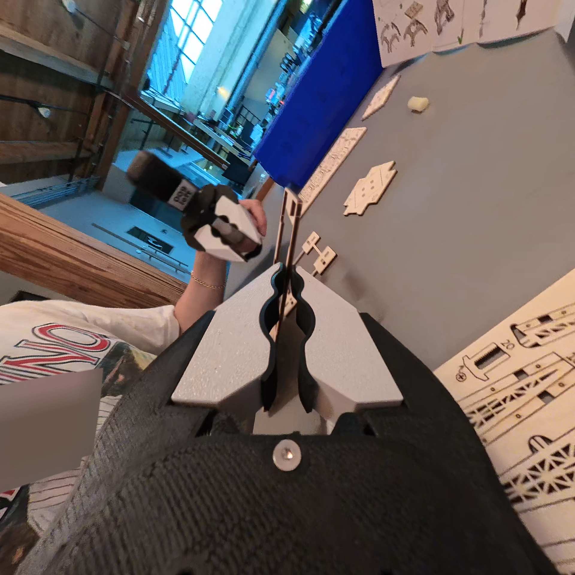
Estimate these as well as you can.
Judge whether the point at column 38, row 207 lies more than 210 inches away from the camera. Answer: no
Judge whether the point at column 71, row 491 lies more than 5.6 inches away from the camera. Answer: yes
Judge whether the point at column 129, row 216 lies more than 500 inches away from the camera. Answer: no
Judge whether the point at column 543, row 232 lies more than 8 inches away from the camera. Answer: no
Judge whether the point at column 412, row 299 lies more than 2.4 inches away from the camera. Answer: yes
